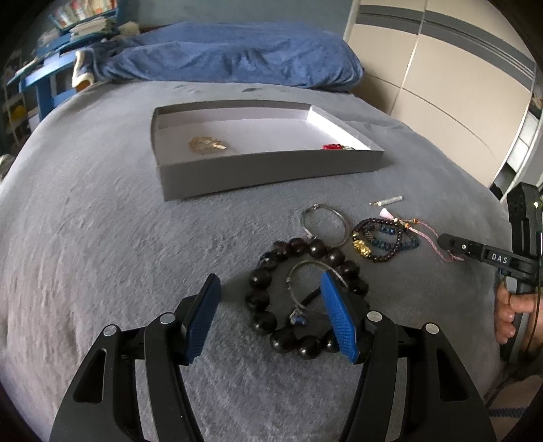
Question: For this image, determine the depth of the point at (236,255). I need it in centimetres.
Answer: 14.4

Question: quick check: the spot at (230,54) or the grey tray at (257,167) closer to cam?
Answer: grey tray

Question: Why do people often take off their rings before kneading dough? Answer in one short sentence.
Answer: They do it so that sticky dough doesn't get caught in the rings.

Question: I want to know how far the point at (357,75) is from the camera. I need it in centimetres.
Answer: 77.5

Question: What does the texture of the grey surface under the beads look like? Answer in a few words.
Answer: Woven fabric with fine flecks

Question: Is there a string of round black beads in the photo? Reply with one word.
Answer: Yes

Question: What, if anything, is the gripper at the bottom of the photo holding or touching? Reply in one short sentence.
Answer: It isn't clearly gripping anything, though its open fingers are close to the beads and a silvery ring.

Question: the depth at the point at (331,250) in centimetres?
Answer: 15.2

